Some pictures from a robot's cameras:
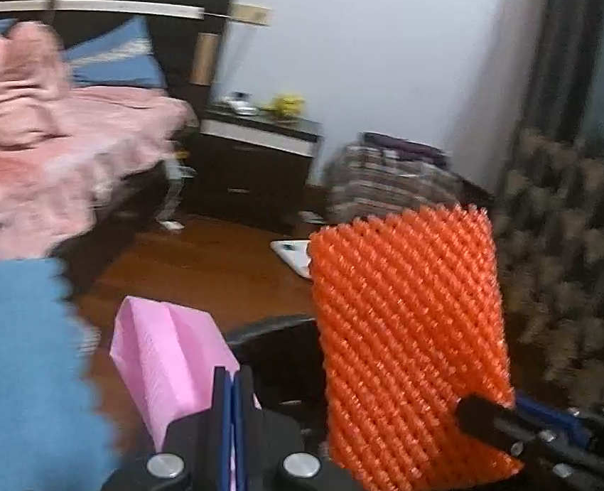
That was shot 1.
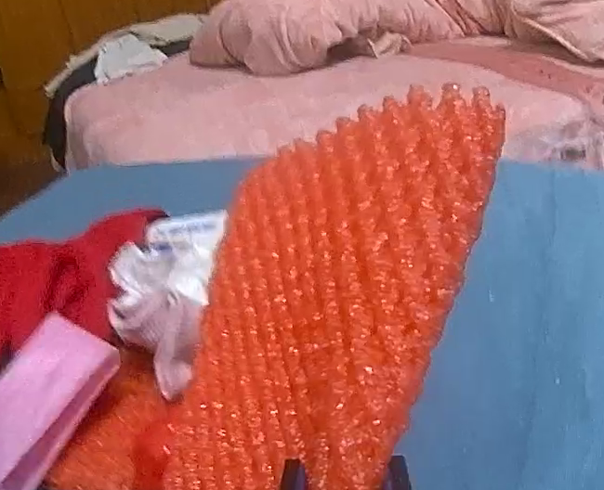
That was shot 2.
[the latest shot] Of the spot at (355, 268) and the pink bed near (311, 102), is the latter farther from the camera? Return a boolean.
true
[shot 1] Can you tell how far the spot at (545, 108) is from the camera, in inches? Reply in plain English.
Measured from the camera, the spot at (545, 108) is 63.7 in away.
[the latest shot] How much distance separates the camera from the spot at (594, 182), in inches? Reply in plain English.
The camera sees the spot at (594, 182) at a depth of 14.7 in.
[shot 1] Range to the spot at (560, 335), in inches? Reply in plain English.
Judging by eye, the spot at (560, 335) is 50.7 in from the camera.
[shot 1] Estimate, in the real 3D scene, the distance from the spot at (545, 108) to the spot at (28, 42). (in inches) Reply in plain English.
From the spot at (545, 108) to the spot at (28, 42) it is 74.4 in.
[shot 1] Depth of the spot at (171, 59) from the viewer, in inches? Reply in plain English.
In camera coordinates, the spot at (171, 59) has a depth of 74.8 in.
